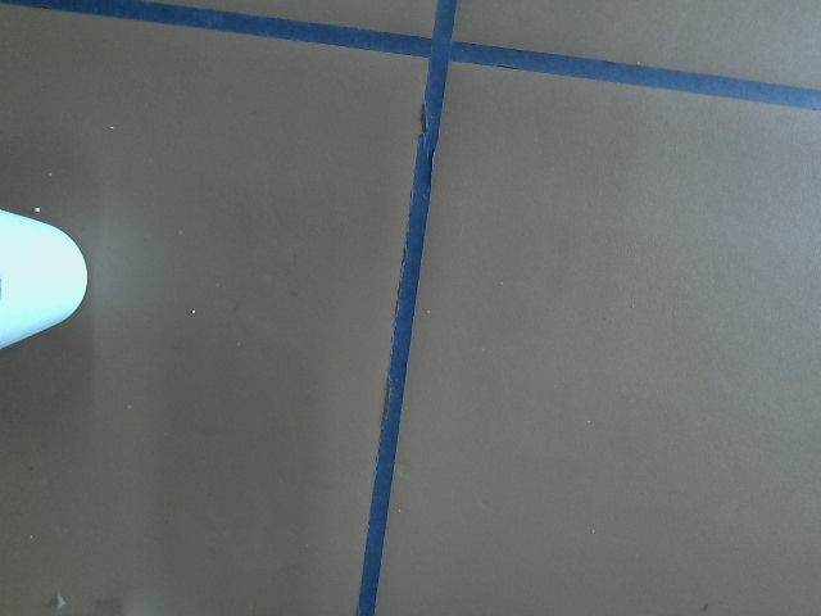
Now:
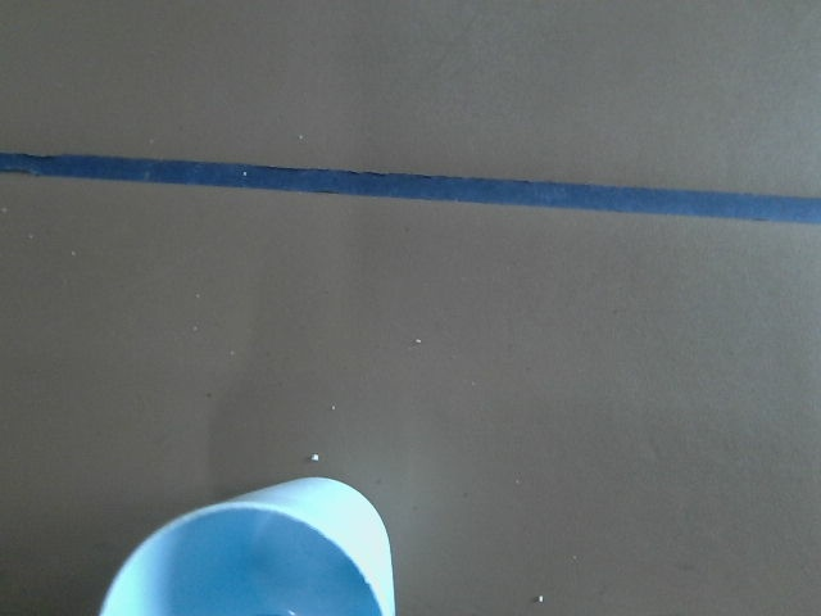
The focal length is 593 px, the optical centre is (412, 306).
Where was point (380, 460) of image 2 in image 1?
[84, 213]
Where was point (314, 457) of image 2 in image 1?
[37, 209]
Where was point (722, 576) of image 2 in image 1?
[317, 301]
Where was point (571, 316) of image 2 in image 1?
[223, 114]
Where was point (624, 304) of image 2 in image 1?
[261, 108]
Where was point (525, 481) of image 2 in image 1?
[186, 232]
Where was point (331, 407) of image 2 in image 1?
[48, 173]
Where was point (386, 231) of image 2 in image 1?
[89, 42]
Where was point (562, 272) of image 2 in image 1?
[218, 81]
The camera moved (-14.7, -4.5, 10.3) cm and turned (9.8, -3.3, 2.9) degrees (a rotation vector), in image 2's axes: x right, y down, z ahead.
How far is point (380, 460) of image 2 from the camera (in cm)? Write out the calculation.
Same point in image 1: (84, 213)
Lens distortion: small
Corrected for the turn = (84, 213) rotated by (-9.8, 3.3, -2.9) degrees = (129, 332)
Parallax in x = 129 − 380 = -251 px
Pixels from centre = 129 − 412 = -283 px
Depth = (focal length × move right − pixels from centre × move ahead) ÷ parallax = (593 × (-14.7) − (-283) × 10.3) ÷ (-251) = (-8717.1 − (-2914.9)) ÷ (-251) = -5802.2 ÷ (-251) = 23.1 cm
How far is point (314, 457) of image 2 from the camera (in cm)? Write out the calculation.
Same point in image 1: (37, 209)
Lens distortion: small
Corrected for the turn = (37, 209) rotated by (-9.8, 3.3, -2.9) degrees = (85, 330)
Parallax in x = 85 − 314 = -229 px
Pixels from centre = 85 − 412 = -327 px
Depth = (focal length × move right − pixels from centre × move ahead) ÷ parallax = (593 × (-14.7) − (-327) × 10.3) ÷ (-229) = (-8717.1 − (-3368.1)) ÷ (-229) = -5349 ÷ (-229) = 23.4 cm
